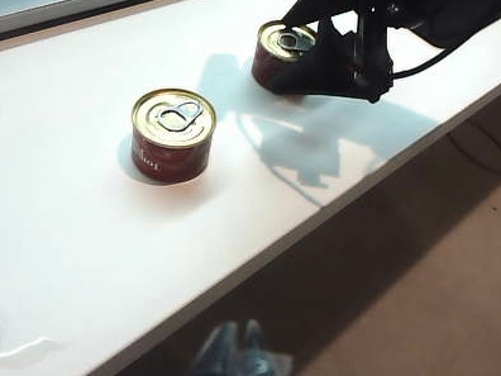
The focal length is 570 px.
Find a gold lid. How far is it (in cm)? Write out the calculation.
Location: (173, 117)
Edge pixels: (132, 118), (215, 118)
Size in pixels = 215 - 132 = 83 px
Physical size: about 5.3 cm
Depth = focal length * physical size / size in pixels = 570 * 5.3 / 83 = 36.4 cm
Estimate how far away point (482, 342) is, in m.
1.269
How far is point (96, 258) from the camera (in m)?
0.330
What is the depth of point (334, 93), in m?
0.416
